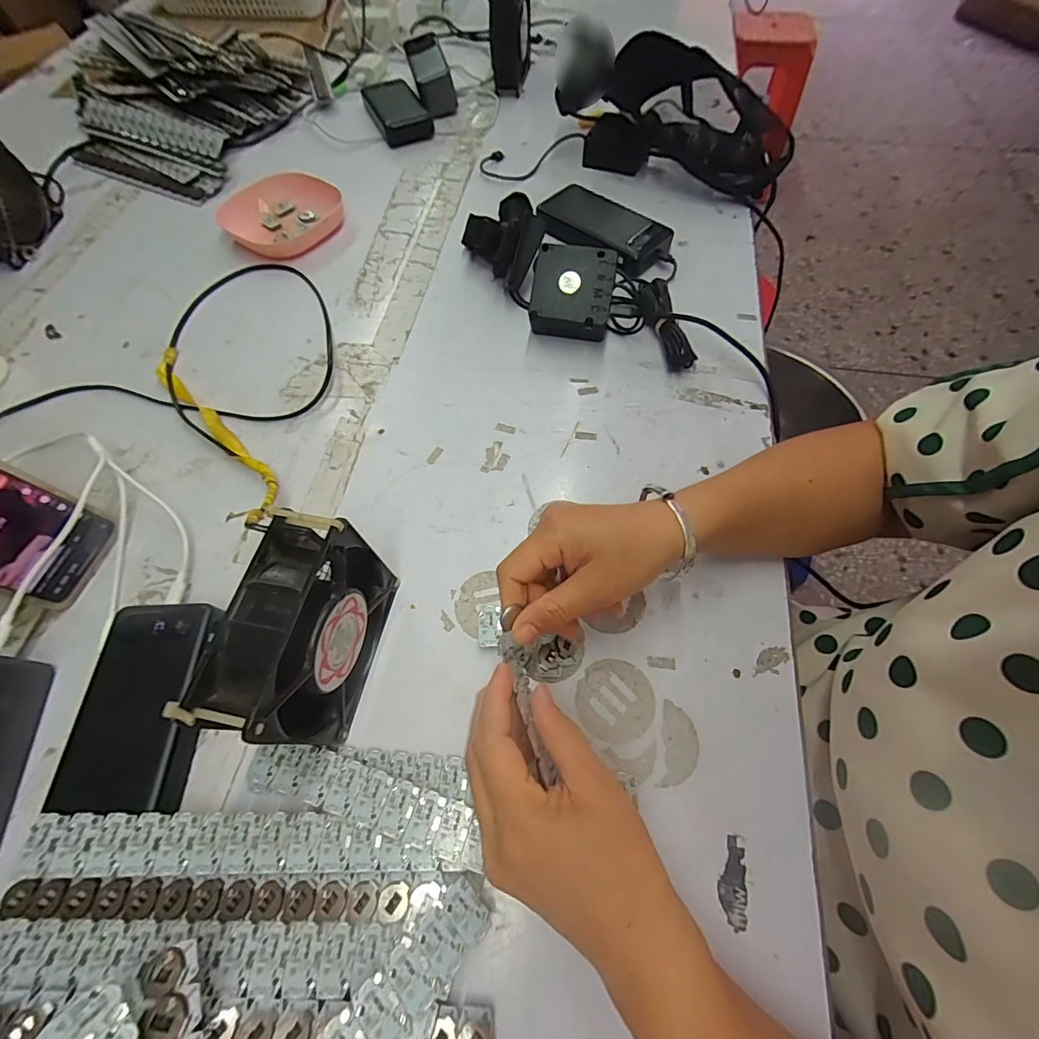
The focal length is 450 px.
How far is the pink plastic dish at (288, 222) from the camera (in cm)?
56.6
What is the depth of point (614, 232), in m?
0.514
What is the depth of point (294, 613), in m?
0.263
